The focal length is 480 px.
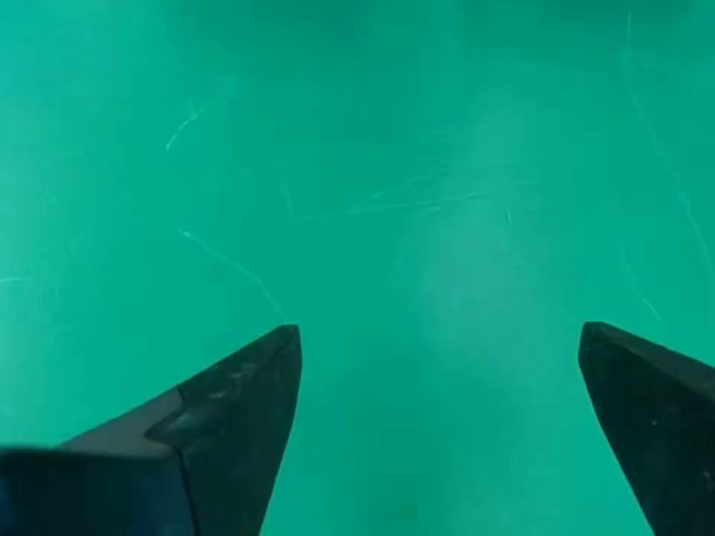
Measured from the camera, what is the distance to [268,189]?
23.3 cm

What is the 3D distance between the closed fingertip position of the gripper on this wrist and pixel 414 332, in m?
0.108

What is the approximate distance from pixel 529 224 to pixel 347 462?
13.5 centimetres

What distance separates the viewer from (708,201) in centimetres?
21.8

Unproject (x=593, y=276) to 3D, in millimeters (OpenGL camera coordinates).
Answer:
(109, -4, -215)

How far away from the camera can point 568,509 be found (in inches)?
7.76

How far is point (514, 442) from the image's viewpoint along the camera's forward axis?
204 millimetres

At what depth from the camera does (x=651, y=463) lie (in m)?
0.078

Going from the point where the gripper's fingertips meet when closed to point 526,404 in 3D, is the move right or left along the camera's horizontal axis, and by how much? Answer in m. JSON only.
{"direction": "right", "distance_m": 0.056}

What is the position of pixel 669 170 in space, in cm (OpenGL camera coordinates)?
(15.2, 4.7, -22.2)

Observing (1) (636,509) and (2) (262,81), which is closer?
(1) (636,509)

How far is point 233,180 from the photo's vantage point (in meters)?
0.235

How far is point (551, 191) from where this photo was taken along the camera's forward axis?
224 millimetres

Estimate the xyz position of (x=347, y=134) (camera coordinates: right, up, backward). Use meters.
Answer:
(-0.004, 0.065, -0.236)

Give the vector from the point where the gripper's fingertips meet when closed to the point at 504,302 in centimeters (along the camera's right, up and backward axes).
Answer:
(4.9, 0.2, -10.7)

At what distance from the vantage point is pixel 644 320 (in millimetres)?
210

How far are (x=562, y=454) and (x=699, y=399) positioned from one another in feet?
0.502

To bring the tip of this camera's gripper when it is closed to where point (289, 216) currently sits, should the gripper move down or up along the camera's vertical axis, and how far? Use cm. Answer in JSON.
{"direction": "up", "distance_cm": 4.2}

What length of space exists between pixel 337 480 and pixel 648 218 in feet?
0.611

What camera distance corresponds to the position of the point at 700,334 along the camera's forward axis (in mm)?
207

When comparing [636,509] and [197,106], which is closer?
[636,509]

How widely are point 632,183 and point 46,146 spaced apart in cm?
28.5

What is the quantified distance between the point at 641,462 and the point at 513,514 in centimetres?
13.7

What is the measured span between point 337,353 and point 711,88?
0.748ft
